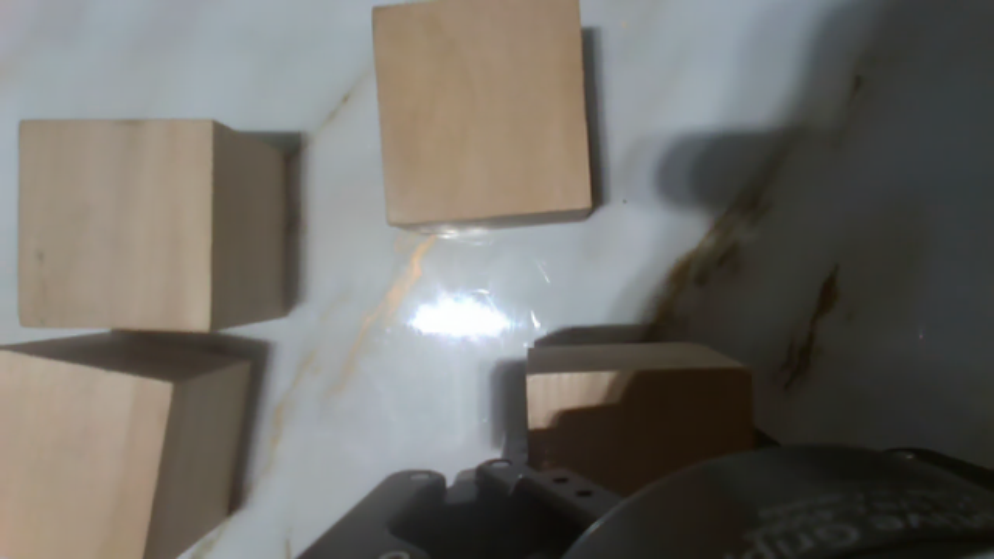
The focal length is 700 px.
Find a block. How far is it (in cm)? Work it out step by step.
Pixel: (152, 224)
Edges: (152, 120), (152, 329)
Size in the image = 329 - 120 = 209 px
True size ≈ 6.0 cm
Distance = focal length × true size / size in the image = 700 × 6.0 / 209 = 20.1 cm
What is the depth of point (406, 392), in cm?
25.6
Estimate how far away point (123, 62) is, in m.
0.259
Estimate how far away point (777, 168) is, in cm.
24.5
